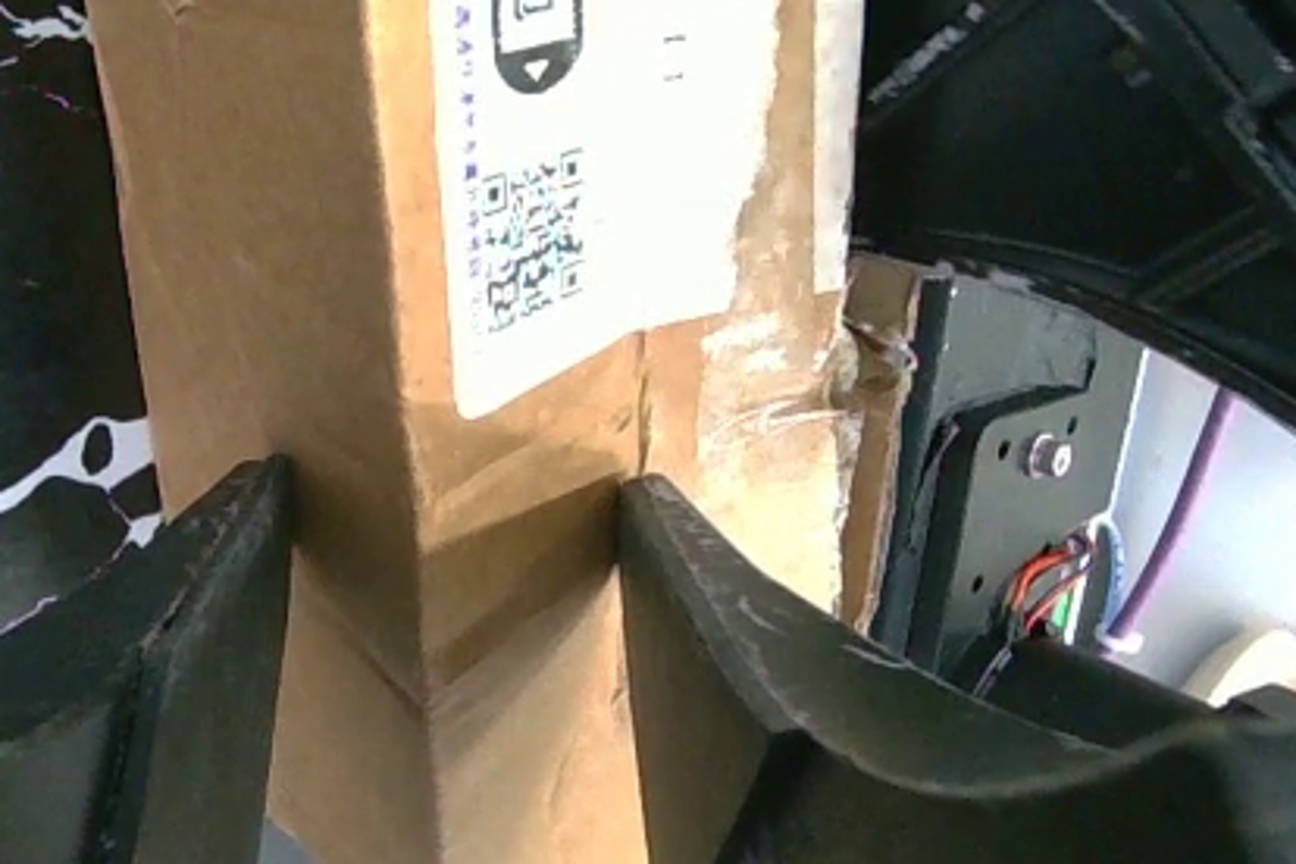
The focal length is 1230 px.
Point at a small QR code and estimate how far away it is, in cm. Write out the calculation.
Pixel: (530, 236)
Opposite edges: (529, 168), (534, 315)
Size in pixels = sqrt((534 - 529)^2 + (315 - 168)^2) = 147 px
True size: about 1.5 cm
Depth = focal length * true size / size in pixels = 1230 * 1.5 / 147 = 12.6 cm
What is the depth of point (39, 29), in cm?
15.3
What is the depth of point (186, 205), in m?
0.14
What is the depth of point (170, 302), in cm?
15.2
